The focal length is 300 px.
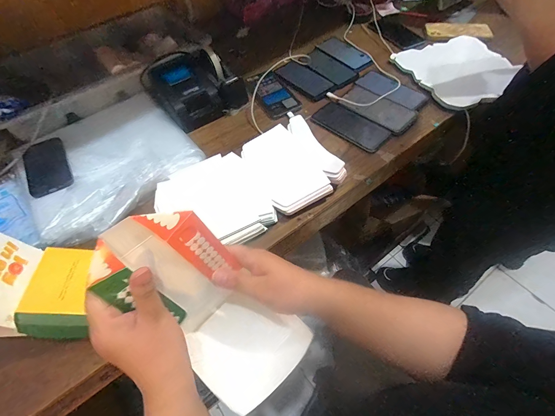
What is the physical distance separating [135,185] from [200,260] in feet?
0.980

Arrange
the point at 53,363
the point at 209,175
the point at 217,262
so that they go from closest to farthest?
the point at 217,262 < the point at 53,363 < the point at 209,175

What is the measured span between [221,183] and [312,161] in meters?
0.170

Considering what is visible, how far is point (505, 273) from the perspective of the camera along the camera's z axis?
1.143 metres

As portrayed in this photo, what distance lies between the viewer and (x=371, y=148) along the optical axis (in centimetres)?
58.4

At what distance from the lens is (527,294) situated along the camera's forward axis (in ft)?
3.614

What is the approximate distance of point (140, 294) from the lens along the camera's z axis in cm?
25.3

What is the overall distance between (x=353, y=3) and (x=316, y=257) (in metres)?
0.731

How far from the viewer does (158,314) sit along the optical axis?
264 millimetres

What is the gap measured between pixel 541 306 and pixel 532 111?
0.875m

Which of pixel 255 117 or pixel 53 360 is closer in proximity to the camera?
pixel 53 360

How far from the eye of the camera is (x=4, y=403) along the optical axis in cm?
37.1

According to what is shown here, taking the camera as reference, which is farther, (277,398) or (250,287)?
(277,398)

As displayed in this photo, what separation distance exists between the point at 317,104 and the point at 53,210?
0.548 meters

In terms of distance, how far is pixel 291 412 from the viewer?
97.6 centimetres

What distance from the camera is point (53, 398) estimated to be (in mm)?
375

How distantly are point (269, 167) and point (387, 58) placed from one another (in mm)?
490

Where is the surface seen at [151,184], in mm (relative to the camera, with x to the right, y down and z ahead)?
(-227, -43, 539)

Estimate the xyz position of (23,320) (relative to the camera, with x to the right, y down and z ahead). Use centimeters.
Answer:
(-30.4, 13.4, 35.7)

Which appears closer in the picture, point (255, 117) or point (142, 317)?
point (142, 317)

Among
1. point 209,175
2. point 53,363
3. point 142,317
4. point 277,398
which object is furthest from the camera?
point 277,398

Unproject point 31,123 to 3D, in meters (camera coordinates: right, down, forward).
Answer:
(-0.472, -0.162, 0.572)

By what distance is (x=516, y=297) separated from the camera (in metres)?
1.132
